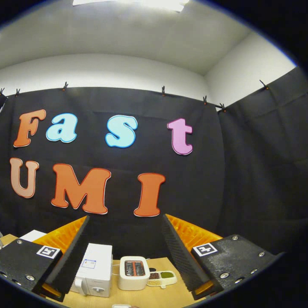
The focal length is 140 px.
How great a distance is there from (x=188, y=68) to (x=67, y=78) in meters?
2.06

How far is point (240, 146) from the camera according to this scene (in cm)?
86.7

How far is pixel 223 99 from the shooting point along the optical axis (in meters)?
1.76

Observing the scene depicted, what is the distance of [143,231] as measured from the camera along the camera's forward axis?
0.69 m

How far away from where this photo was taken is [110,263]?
13.05 inches

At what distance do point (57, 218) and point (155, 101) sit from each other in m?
1.09

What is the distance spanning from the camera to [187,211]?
0.77 metres

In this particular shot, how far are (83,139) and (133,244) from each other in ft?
2.57

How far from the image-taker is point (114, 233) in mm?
645

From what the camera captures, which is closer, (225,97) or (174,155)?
(174,155)

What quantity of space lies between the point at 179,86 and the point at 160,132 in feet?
4.86

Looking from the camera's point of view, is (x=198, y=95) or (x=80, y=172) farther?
(x=198, y=95)

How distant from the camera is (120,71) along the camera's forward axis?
5.488 ft

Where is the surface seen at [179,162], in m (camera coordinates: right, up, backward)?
(0.157, -0.059, -0.836)

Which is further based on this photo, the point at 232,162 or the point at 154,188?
the point at 232,162

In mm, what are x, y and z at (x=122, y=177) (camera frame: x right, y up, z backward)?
(-168, -148, -734)

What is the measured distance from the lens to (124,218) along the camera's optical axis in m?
0.68

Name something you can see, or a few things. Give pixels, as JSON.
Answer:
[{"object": "cream toaster", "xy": [133, 272]}, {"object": "white microwave", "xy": [95, 270]}, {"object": "wooden table", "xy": [155, 296]}]
